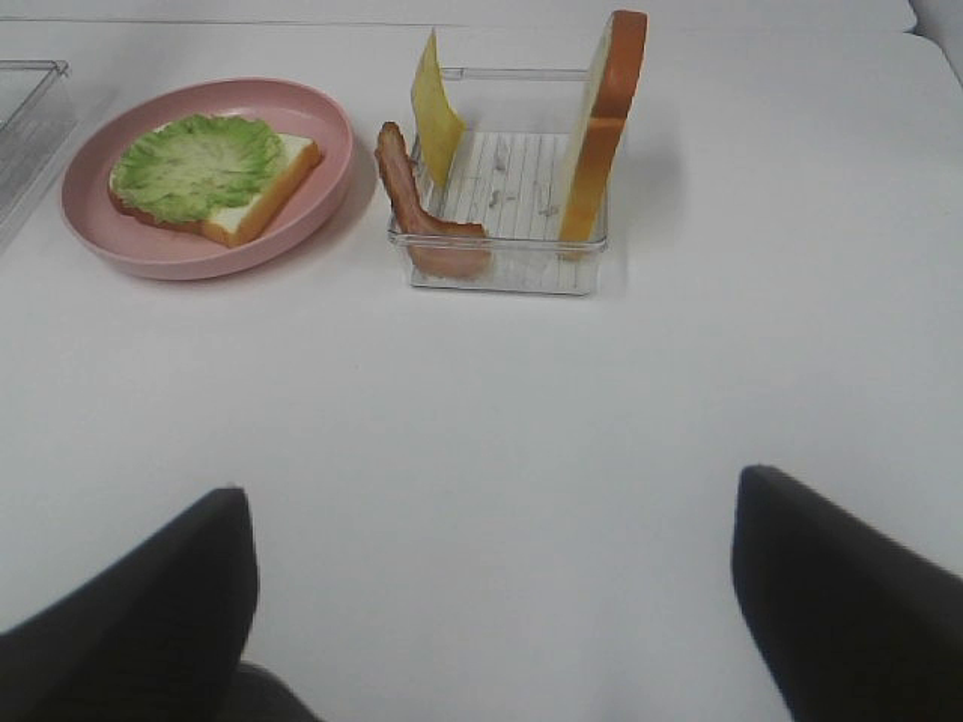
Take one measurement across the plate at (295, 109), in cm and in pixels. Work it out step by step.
Actual size ≈ 20.1 cm
Opposite edges: (66, 221), (352, 139)
Size in the image = √((352 − 66)² + (221 − 139)²) = 298 px
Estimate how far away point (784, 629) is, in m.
0.104
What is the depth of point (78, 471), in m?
0.413
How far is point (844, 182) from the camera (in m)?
0.534
